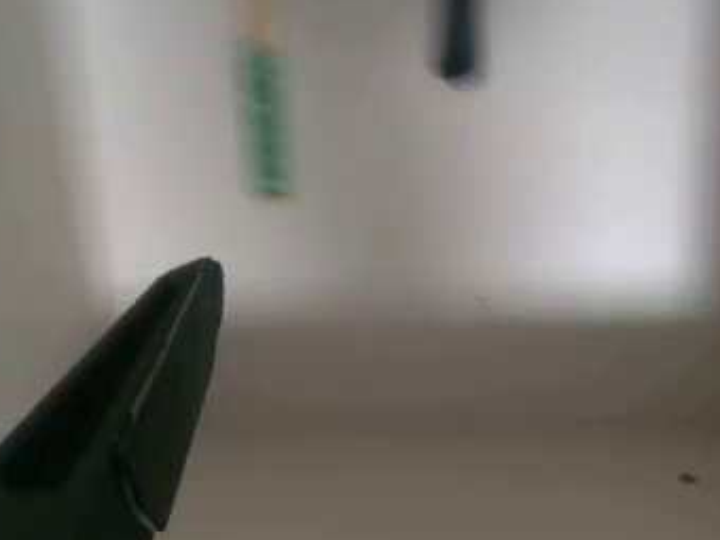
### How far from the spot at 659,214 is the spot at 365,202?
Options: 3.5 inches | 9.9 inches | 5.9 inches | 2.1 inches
5.9 inches

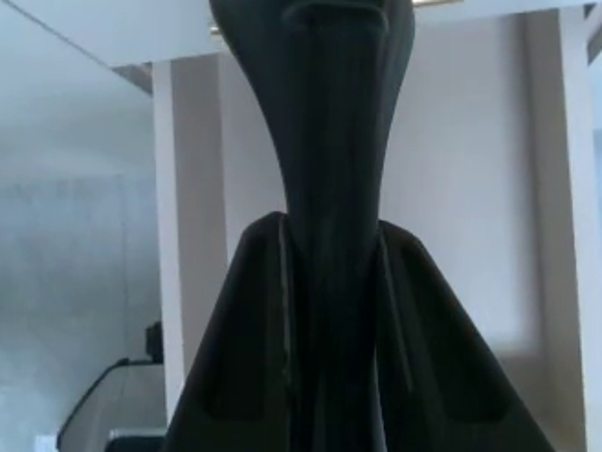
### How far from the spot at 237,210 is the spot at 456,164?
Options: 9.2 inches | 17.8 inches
9.2 inches

